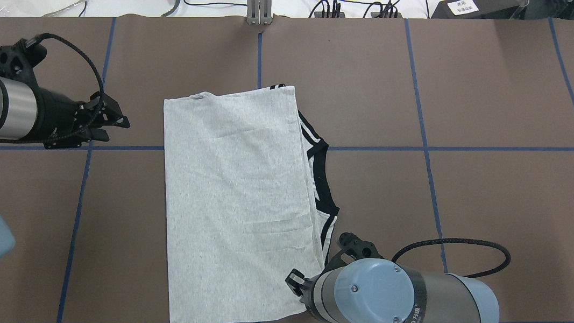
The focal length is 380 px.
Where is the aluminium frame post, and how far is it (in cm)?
(258, 12), 99.3 cm
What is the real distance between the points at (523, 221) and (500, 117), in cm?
26.9
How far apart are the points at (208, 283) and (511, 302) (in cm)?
63.5
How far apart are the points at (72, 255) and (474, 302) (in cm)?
75.0
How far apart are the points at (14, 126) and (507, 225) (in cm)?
93.8
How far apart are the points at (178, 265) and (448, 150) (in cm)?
68.0
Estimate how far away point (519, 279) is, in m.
0.796
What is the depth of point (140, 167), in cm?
88.1
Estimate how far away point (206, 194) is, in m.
0.853
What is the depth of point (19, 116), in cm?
46.9
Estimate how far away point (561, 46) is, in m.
1.024
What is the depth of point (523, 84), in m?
0.978
